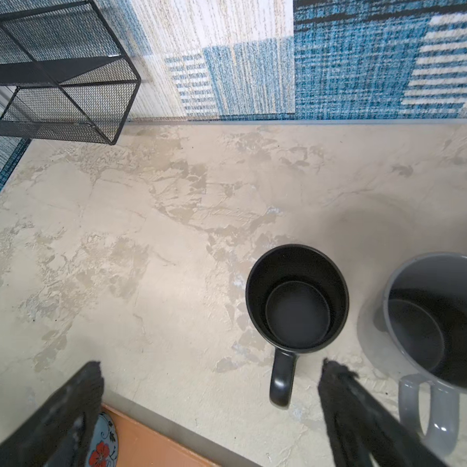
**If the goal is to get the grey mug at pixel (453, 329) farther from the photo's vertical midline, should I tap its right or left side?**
left

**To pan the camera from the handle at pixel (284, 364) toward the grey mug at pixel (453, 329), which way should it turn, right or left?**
right

